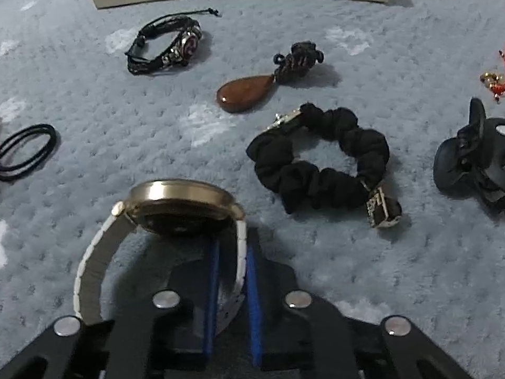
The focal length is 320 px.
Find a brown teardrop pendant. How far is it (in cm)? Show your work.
Location: (236, 95)
Opposite edges: (217, 101), (271, 87)
Size in pixels = sqrt((271 - 217)**2 + (101 - 87)**2) = 56 px
Actual size ~ 3.5 cm
Depth = focal length * actual size / size in pixels = 320 * 3.5 / 56 = 20.0 cm
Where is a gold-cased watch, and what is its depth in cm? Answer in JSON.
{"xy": [160, 207], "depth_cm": 10.9}
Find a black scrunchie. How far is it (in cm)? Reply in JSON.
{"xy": [297, 181], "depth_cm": 13.2}
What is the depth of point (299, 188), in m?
0.131
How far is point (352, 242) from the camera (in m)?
0.124
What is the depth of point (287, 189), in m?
0.131
